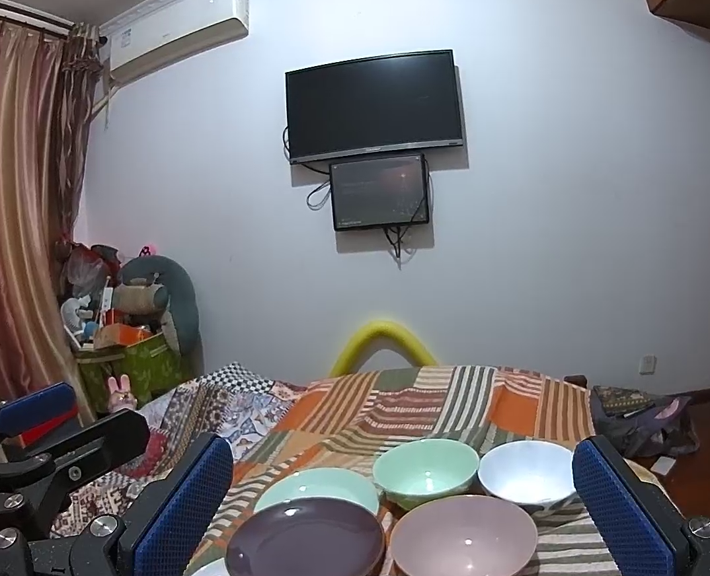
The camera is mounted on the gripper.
(1) Depth check: which is nearer the camera, the purple plate seen at [307, 543] or the point at [469, 50]?
Solution: Going with the purple plate seen at [307, 543].
(2) Is the point at [541, 139] nearer to the camera than the point at [246, 301], or the other way round?
Solution: The closer one is the point at [541, 139].
(3) Does the camera see the point at [180, 410] at a greater distance than the point at [587, 14]? Answer yes or no.
Solution: no
(4) the depth at the point at [494, 211]?
Solution: 1.60 m from the camera.
